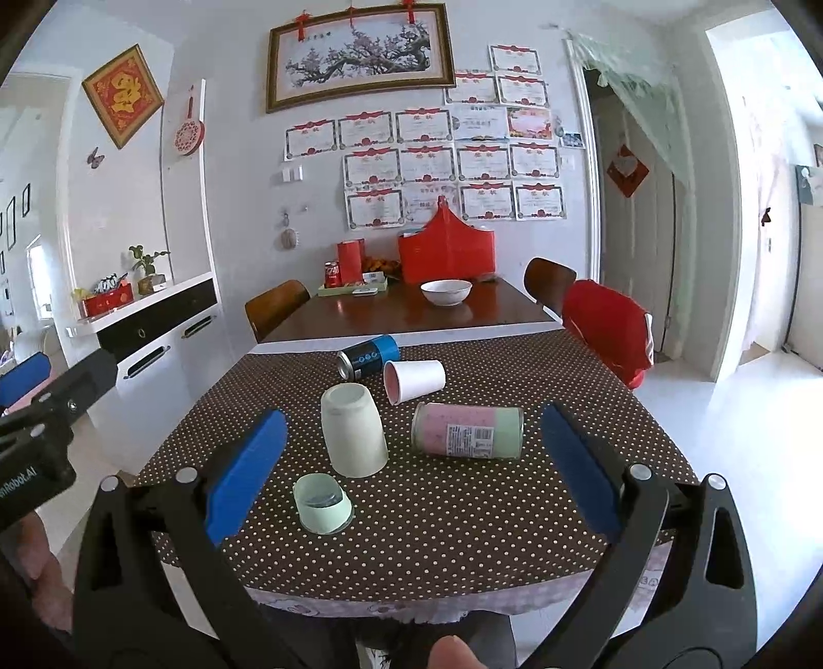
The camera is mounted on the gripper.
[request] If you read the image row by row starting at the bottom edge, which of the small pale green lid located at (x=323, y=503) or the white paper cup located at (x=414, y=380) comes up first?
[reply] The small pale green lid
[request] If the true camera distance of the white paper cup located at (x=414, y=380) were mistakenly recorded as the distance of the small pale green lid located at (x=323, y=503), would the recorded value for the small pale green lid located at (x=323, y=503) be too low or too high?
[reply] Too high
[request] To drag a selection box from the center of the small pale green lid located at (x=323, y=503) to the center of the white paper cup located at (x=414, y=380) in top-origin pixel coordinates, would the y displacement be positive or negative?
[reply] Negative
